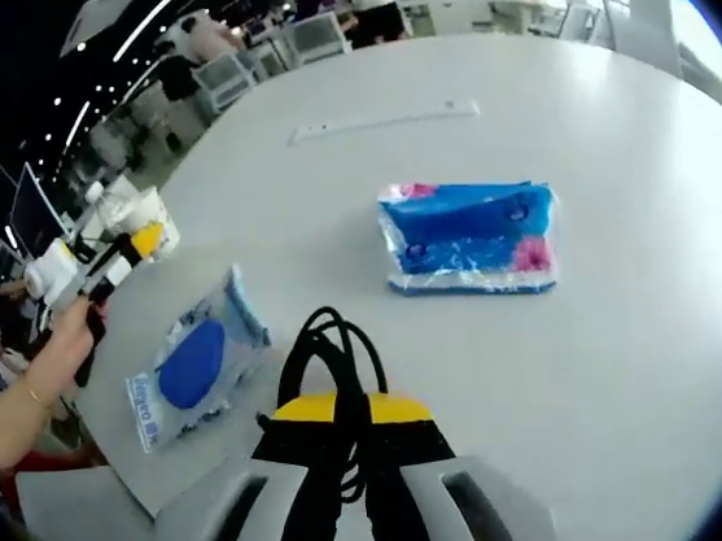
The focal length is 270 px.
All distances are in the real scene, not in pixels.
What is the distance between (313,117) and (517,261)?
0.427 meters

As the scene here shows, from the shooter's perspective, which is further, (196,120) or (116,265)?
(196,120)

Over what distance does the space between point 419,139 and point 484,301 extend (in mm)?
220

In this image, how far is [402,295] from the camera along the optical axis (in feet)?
0.676

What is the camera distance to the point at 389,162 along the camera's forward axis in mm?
295

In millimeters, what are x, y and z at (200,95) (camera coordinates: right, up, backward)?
(-1892, 2107, -2373)

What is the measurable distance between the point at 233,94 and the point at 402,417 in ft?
9.276

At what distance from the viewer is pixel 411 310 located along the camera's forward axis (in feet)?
0.645

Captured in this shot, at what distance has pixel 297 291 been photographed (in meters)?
0.239

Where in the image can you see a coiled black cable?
(344,372)

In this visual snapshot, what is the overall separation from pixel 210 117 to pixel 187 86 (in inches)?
22.08

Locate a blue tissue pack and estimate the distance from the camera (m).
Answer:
(469, 236), 0.200 m

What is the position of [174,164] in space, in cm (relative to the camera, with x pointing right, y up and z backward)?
(-283.2, 164.3, -326.7)

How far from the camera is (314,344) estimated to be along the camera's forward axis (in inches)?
6.33

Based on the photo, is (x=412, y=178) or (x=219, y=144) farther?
(x=219, y=144)

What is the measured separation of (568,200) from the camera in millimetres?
197

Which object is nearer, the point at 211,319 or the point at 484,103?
the point at 211,319

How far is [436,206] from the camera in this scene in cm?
19.3

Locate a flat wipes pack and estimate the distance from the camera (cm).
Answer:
(195,367), 21.7 cm

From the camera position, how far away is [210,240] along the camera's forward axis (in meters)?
0.336

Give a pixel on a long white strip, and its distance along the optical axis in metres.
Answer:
[379,120], 0.360 metres
